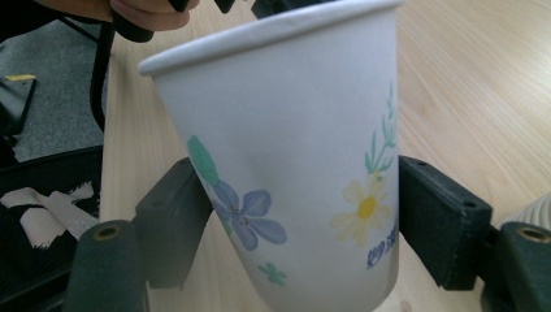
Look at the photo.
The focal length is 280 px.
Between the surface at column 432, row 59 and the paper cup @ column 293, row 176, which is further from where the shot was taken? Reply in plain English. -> My answer is the surface at column 432, row 59.
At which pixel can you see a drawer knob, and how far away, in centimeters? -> I'd need a view that shows the drawer knob, and this one doesn't.
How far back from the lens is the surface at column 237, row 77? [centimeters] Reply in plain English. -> Looks like 5.0 cm.
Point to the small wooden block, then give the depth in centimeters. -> I don't see a small wooden block.
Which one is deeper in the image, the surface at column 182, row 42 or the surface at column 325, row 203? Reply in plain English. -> The surface at column 182, row 42, it's more distant.
